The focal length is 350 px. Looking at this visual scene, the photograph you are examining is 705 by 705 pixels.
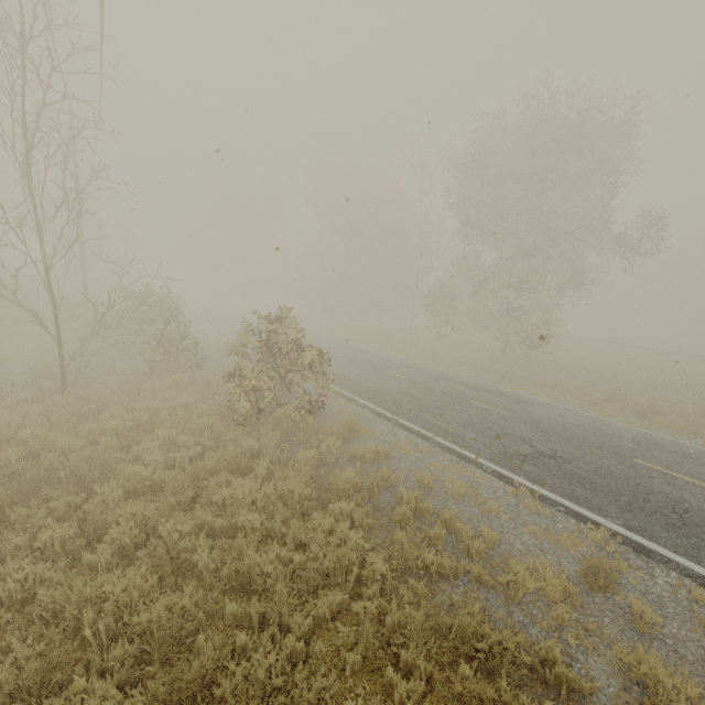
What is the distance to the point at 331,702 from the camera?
372 centimetres

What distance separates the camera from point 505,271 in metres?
19.9

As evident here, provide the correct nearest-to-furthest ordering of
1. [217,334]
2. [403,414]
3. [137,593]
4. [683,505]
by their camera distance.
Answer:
[137,593]
[683,505]
[403,414]
[217,334]

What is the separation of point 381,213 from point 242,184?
91.8 ft

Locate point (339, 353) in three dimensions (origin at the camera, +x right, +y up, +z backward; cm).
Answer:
(-73, -3, -2041)

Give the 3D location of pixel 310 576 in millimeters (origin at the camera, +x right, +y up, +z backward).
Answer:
(-604, -3195, -5023)

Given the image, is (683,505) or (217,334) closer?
(683,505)

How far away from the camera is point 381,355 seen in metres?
21.2

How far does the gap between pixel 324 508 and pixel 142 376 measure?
9.98 metres

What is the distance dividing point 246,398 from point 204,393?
9.34 feet

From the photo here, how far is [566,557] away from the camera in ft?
19.2

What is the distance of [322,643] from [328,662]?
0.19 m

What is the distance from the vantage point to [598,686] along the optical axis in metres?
3.83

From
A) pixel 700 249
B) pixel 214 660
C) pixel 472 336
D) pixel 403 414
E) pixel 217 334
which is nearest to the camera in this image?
pixel 214 660

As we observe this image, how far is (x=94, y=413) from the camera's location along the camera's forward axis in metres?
10.4

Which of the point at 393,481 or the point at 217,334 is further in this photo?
the point at 217,334

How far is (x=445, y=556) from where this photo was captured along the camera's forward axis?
17.3 ft

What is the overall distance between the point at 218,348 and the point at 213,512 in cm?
1418

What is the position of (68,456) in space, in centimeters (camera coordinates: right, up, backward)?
(-564, -207, -700)

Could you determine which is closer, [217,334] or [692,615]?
[692,615]

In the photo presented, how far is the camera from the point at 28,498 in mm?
6023

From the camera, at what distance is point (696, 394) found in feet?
54.3
